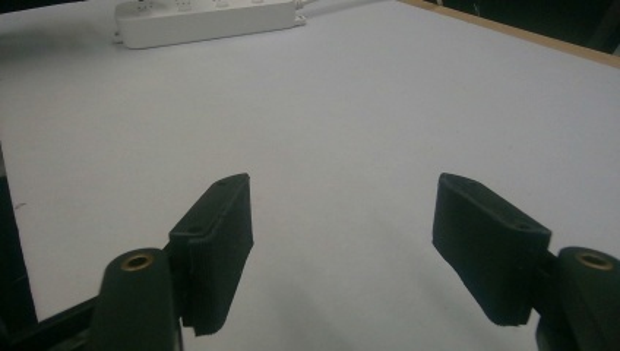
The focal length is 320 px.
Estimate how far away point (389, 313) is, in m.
0.14
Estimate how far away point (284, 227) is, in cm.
17.8
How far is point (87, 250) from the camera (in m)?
0.16
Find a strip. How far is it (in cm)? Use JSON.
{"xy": [205, 19], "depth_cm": 35.7}
